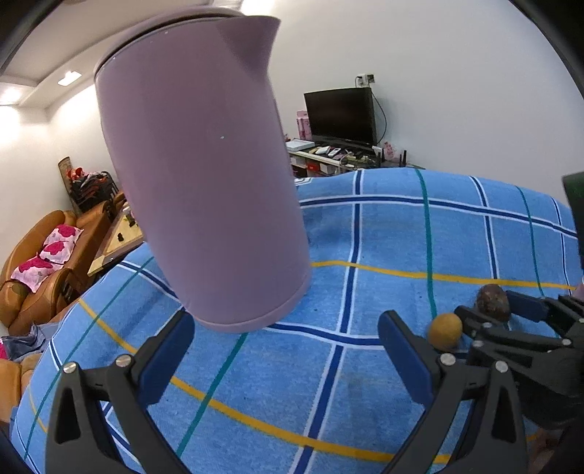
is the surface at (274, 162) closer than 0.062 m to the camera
No.
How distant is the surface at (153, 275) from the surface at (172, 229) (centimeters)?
13.4 cm.
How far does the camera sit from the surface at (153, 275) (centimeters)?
22.2 cm.
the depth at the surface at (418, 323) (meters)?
0.144 m.
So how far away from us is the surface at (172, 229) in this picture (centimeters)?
12.4 cm.
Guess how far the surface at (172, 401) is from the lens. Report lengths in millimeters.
124 mm.
